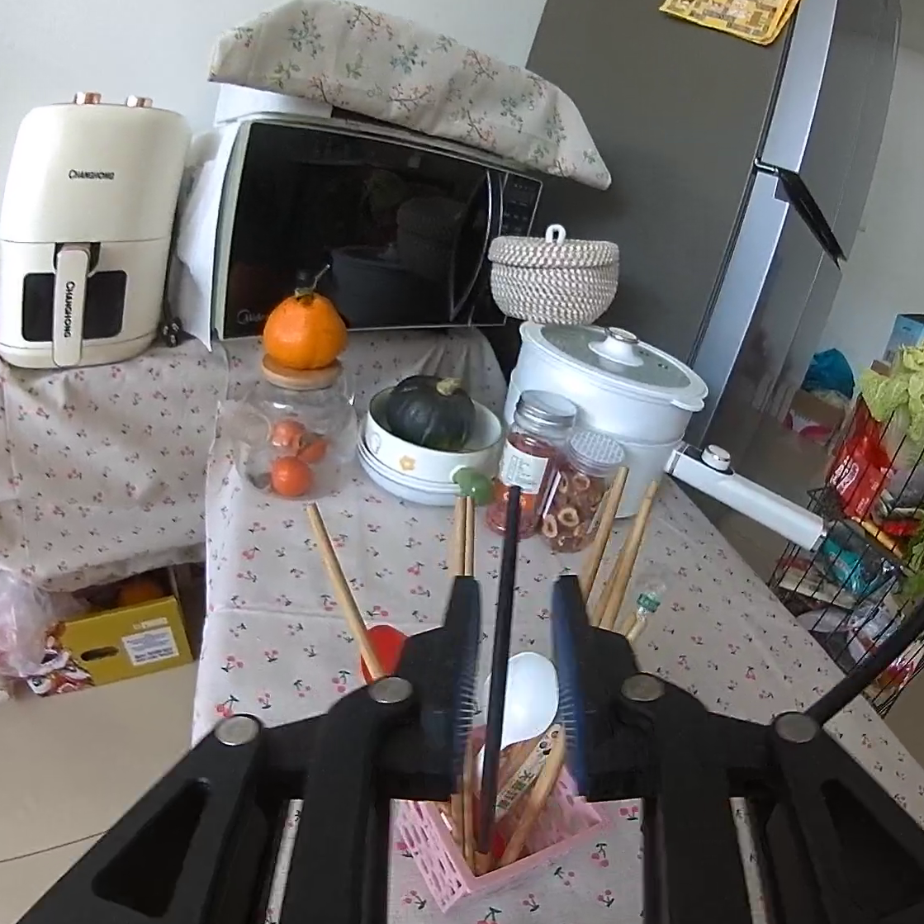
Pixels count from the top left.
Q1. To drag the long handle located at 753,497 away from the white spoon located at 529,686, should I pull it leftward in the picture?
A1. No

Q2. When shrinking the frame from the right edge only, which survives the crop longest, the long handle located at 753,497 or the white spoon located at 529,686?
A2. The white spoon

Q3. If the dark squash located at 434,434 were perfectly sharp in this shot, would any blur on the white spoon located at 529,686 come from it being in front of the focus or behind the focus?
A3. In front of the focus

